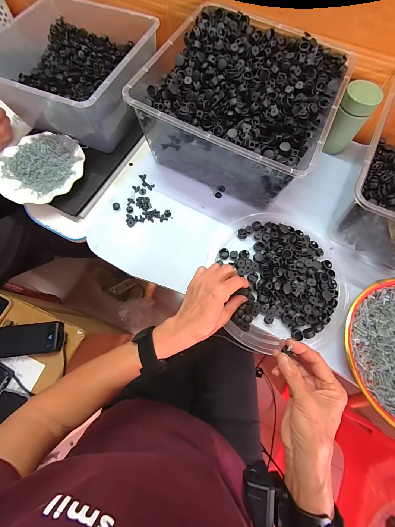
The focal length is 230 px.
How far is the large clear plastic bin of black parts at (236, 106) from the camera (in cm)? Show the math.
Opposite edges: (145, 63), (323, 145)
Actual span ~ 35.5 cm
Span in the image = sqrt((323 - 145)**2 + (145 - 63)**2) = 196 px
Depth = focal length * actual span / span in the image = 230 * 35.5 / 196 = 41.7 cm
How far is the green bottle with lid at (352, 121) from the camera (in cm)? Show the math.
Opposite edges: (368, 80), (335, 155)
Actual span ~ 15.9 cm
Span in the image = sqrt((368 - 335)**2 + (155 - 80)**2) = 82 px
Depth = focal length * actual span / span in the image = 230 * 15.9 / 82 = 44.6 cm
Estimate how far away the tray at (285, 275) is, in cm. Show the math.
Opposite edges: (206, 265), (336, 265)
Actual span ~ 22.2 cm
Span in the image = 336 - 206 = 130 px
Depth = focal length * actual span / span in the image = 230 * 22.2 / 130 = 39.3 cm
